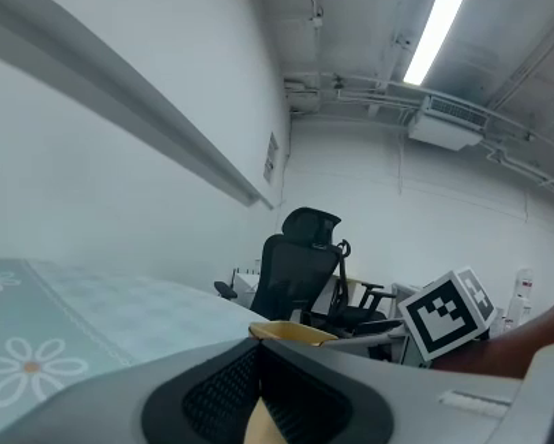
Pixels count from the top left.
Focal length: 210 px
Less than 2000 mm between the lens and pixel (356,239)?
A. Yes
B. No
B.
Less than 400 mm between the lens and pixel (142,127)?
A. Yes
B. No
B.
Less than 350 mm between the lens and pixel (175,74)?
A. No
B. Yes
A.
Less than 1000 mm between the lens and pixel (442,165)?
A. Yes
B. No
B.
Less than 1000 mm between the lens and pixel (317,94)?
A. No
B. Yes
A.
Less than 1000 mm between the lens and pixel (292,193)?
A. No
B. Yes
A.
